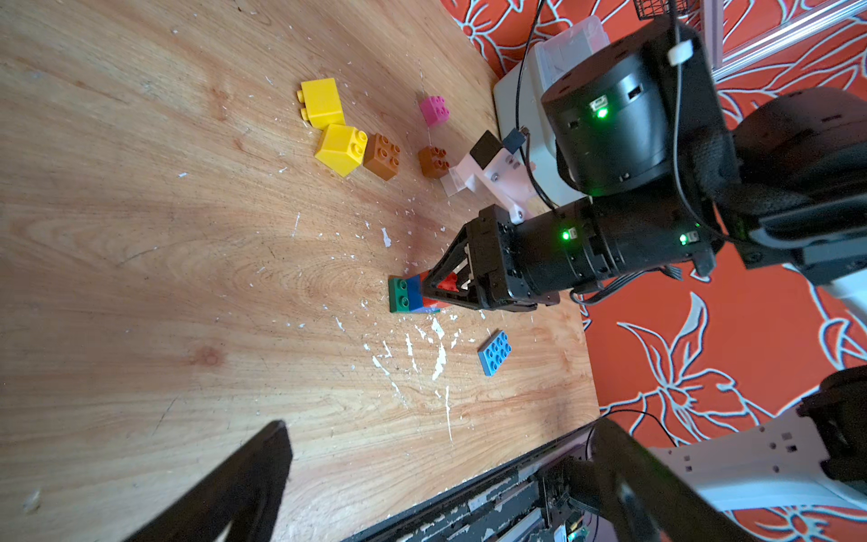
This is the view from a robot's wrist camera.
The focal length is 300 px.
**For the yellow brick at [341, 147] to end up at the blue brick at [495, 351], does it shift right or left? Answer in JSON.**
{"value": "right"}

**Is the yellow brick at [341, 147] supposed to come closer to the camera or go farther from the camera to get to the blue brick at [495, 351]? Answer in JSON.**
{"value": "farther"}

**To get the blue brick at [495, 351] to the pink brick at [435, 109], which way does it have to go in the frame: down or up? Answer in JSON.**
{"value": "up"}

**To be placed on the small brown studded plastic brick at [431, 155], does the blue brick at [495, 351] have to go down or up in the frame? Answer in JSON.**
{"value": "up"}

**So the gripper opens to 1.6 centimetres. Is the yellow brick at [341, 147] too wide for it? Answer in JSON.**
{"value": true}

